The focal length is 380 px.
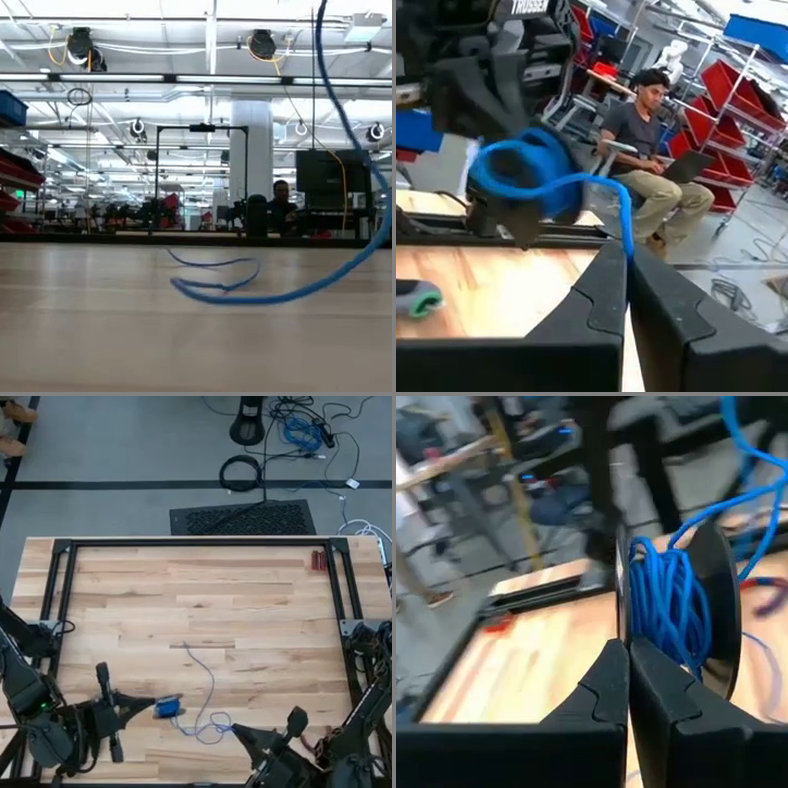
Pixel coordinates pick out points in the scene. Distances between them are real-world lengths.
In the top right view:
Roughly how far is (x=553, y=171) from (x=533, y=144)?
3.0 cm

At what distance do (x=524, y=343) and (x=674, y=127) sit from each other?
3567mm

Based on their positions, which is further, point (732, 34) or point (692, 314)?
point (732, 34)

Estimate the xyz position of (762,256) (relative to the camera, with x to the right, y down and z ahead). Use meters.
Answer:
(1.822, 0.640, 4.017)

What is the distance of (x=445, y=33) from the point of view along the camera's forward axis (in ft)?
0.835

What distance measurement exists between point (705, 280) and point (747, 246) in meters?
1.432

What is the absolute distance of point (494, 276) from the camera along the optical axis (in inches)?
25.15

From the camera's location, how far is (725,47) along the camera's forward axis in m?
3.194

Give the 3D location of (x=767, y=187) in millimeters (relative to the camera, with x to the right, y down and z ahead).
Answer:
(2327, -116, 4991)

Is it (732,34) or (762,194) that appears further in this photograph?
(762,194)

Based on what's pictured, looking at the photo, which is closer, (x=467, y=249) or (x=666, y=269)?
(x=666, y=269)

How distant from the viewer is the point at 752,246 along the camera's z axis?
4146mm

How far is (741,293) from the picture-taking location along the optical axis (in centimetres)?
294.6

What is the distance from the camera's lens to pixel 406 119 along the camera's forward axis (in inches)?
71.82

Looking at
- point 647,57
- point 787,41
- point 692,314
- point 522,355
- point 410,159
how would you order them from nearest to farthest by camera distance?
point 522,355
point 692,314
point 410,159
point 787,41
point 647,57

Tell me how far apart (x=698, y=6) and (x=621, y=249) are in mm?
5325

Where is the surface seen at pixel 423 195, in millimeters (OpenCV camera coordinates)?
(-341, -1, 762)

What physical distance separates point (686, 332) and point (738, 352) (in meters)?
0.017

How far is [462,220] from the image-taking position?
0.708 meters

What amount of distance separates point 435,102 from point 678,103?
3.290 meters

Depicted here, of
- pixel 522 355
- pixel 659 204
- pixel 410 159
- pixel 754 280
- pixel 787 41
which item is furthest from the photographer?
pixel 754 280

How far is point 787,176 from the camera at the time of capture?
482.4 centimetres

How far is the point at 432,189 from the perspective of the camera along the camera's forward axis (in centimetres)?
229.1
